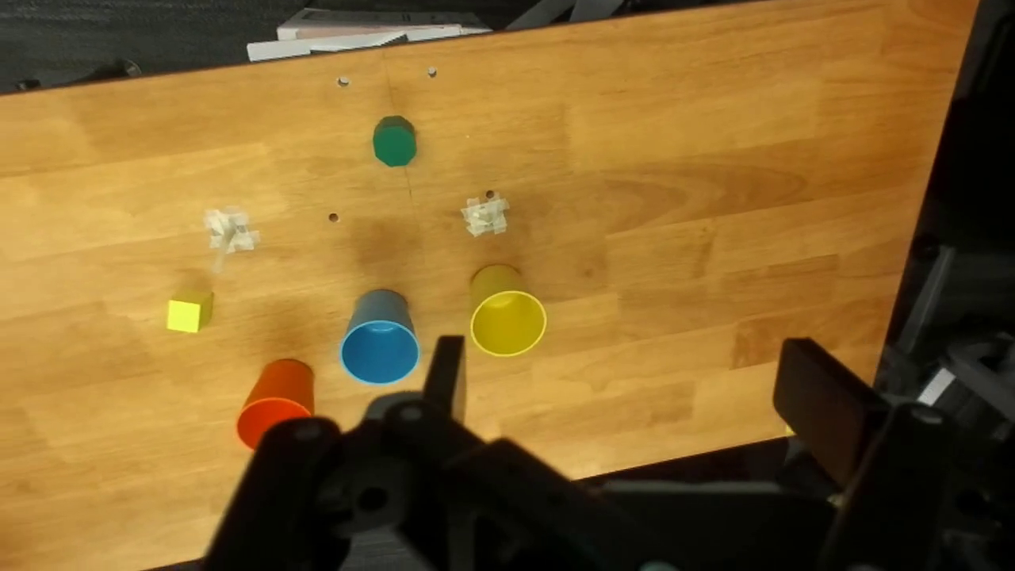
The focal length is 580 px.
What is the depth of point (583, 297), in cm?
68.4
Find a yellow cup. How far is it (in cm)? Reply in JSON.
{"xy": [509, 314], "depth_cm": 63.7}
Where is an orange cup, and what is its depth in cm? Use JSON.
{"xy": [280, 401], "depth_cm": 63.1}
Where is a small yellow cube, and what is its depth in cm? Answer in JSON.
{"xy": [188, 318], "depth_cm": 58.0}
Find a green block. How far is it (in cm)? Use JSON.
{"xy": [392, 132], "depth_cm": 51.8}
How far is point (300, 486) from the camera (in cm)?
9.3
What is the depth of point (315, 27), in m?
0.966
